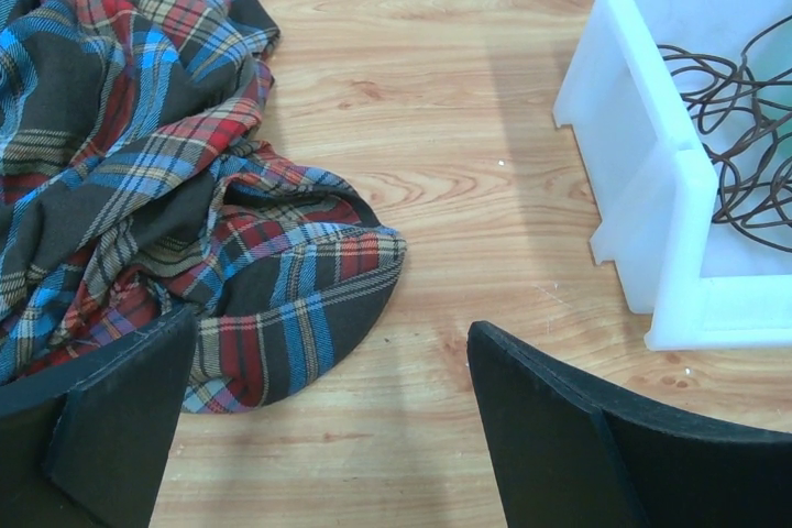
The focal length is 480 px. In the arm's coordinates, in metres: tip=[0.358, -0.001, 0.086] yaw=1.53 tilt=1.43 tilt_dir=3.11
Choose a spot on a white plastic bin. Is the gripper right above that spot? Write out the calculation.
White plastic bin: at (705, 279)
Spot straight below the gripper: (351, 397)
Gap right in the picture ~ 0.135 m
Gap up in the picture ~ 0.028 m
Picture right, in the arm's axes = (cos(yaw), sin(yaw)) = (cos(1.53), sin(1.53)) = (0.041, 0.999)
Picture up, in the arm's axes = (-sin(yaw), cos(yaw)) = (-0.999, 0.041)
Move = gap right * picture right + gap up * picture up = 0.135 * (0.041, 0.999) + 0.028 * (-0.999, 0.041) = (-0.022, 0.136) m
Target = tip + move = (0.358, -0.001) + (-0.022, 0.136) = (0.336, 0.135) m
Length of the move = sqrt((-0.022)**2 + 0.136**2) = 0.138 m
Lined up (within 0.02 m)? 0.138 >= 0.02, so no
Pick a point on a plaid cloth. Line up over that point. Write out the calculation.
Plaid cloth: at (80, 200)
Spot straight below the gripper: (351, 397)
Gap right in the picture ~ -0.099 m
Gap up in the picture ~ 0.056 m
Picture right, in the arm's axes = (cos(yaw), sin(yaw)) = (cos(1.53), sin(1.53)) = (0.041, 0.999)
Picture up, in the arm's axes = (-sin(yaw), cos(yaw)) = (-0.999, 0.041)
Move = gap right * picture right + gap up * picture up = -0.099 * (0.041, 0.999) + 0.056 * (-0.999, 0.041) = (-0.060, -0.097) m
Target = tip + move = (0.358, -0.001) + (-0.060, -0.097) = (0.298, -0.098) m
Length of the move = sqrt((-0.060)**2 + (-0.097)**2) = 0.114 m
Lined up already (within 0.02 m)? 0.114 >= 0.02, so no
